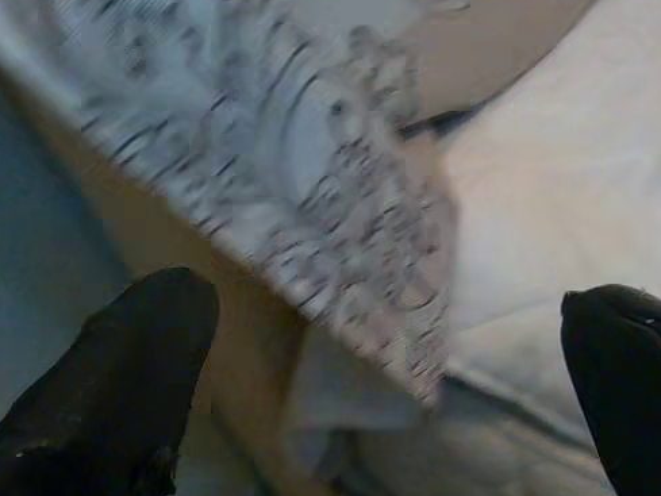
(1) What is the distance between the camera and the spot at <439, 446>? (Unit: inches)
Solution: 16.2 inches
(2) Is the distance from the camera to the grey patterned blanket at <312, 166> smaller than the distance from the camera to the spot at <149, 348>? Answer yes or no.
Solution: No
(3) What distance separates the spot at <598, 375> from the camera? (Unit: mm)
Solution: 86 millimeters
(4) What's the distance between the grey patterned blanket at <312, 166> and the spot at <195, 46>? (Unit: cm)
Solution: 6.4 centimeters
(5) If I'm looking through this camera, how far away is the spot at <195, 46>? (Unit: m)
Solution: 0.192 meters
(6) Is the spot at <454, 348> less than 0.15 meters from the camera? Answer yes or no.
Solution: No
